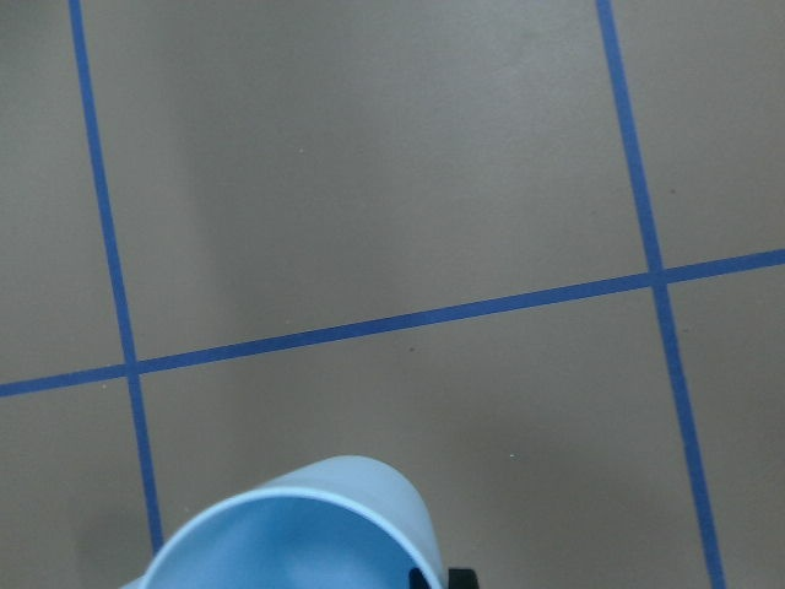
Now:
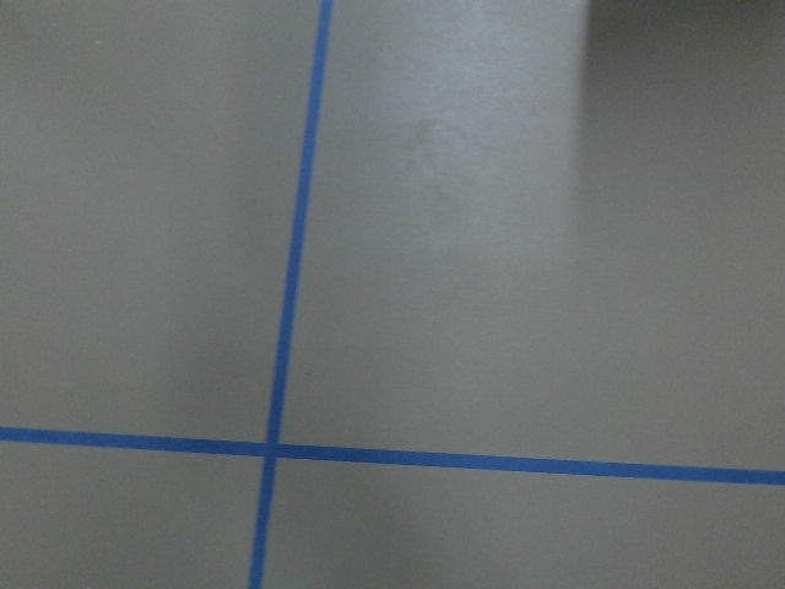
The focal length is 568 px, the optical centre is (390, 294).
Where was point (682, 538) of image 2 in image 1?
out of view
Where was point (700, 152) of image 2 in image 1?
out of view
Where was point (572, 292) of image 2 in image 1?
out of view
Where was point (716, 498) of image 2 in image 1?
out of view
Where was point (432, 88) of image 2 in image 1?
out of view
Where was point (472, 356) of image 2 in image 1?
out of view
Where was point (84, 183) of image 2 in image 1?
[325, 68]
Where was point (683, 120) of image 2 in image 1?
out of view
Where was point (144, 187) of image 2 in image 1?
[389, 55]
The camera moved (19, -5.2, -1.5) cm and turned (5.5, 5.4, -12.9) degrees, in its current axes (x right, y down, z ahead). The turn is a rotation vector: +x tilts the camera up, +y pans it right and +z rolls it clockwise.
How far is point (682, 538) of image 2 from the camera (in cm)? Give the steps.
In image 1: out of view, so can't triangulate
Estimated depth: about 40.3 cm
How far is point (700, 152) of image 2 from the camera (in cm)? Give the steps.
In image 1: out of view, so can't triangulate
Estimated depth: about 44.0 cm
